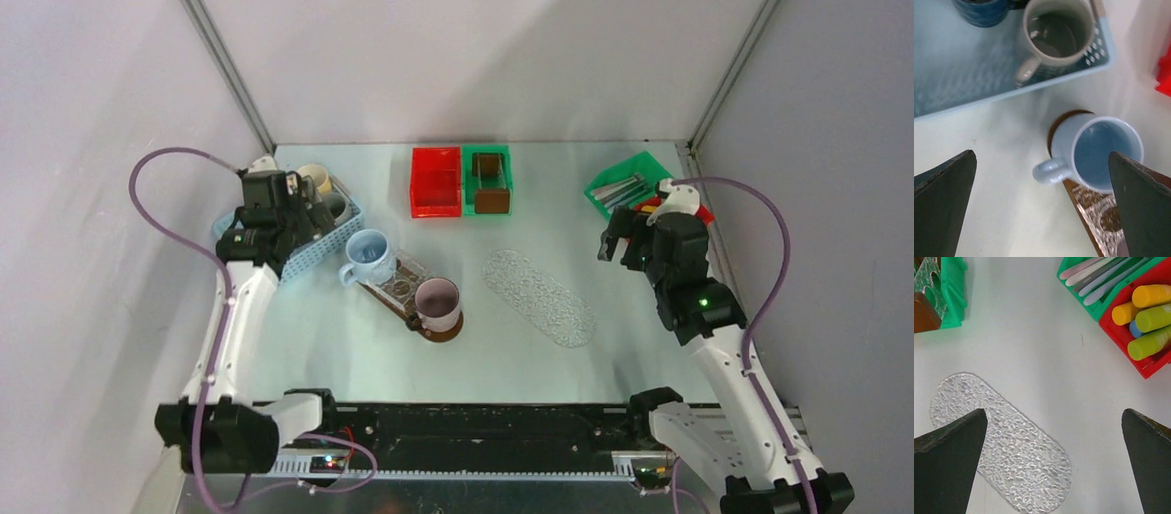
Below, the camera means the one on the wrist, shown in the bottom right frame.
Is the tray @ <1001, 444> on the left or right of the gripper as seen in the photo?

Left

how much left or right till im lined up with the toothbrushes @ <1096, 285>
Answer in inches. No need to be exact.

Right by 3 in

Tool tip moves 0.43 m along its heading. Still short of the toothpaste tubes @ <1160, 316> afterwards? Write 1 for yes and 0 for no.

0

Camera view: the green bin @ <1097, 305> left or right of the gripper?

Right

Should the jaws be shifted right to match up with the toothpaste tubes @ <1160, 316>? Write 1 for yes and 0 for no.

1

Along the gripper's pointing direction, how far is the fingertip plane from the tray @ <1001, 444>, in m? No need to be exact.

Approximately 0.09 m

